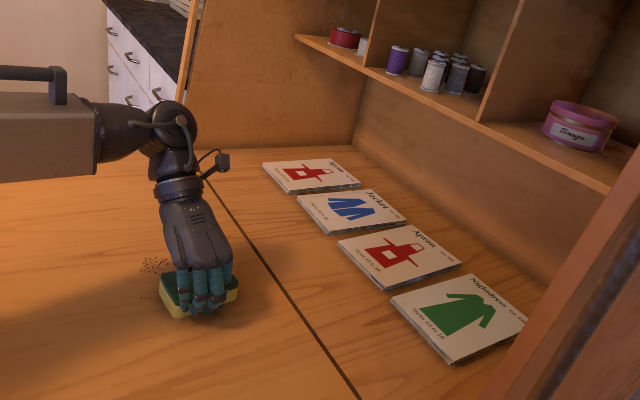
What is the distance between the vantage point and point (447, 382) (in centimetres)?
59.8

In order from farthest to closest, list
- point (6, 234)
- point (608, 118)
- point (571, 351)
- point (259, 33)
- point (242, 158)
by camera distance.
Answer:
1. point (242, 158)
2. point (259, 33)
3. point (6, 234)
4. point (608, 118)
5. point (571, 351)

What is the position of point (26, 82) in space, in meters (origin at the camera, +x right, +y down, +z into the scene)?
(-1.317, -0.527, 1.996)

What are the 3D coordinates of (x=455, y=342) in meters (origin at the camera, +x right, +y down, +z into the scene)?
(0.198, 0.208, 0.649)

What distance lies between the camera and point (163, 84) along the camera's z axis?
125.9 centimetres

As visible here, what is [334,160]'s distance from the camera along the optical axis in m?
1.202

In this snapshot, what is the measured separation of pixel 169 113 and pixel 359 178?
2.095ft

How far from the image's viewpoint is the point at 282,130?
118.5 cm

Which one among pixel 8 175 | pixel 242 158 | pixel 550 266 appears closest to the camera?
pixel 8 175

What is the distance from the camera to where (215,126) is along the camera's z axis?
1.080 meters

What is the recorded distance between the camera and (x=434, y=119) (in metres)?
1.052

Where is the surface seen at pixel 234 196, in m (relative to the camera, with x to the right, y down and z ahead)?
(-0.178, -0.007, 0.924)

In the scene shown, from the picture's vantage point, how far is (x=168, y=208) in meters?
0.574

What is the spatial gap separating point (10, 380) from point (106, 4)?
5.724ft

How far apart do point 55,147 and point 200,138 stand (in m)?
0.609

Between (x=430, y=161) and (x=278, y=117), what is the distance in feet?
1.322

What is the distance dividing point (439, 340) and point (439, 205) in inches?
18.62

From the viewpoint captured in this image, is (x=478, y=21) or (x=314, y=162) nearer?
(x=478, y=21)

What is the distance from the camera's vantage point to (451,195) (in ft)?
3.381

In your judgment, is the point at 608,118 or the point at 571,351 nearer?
the point at 571,351

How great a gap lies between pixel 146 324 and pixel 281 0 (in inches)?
29.97

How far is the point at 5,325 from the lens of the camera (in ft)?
1.761

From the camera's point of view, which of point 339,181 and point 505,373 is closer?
point 505,373
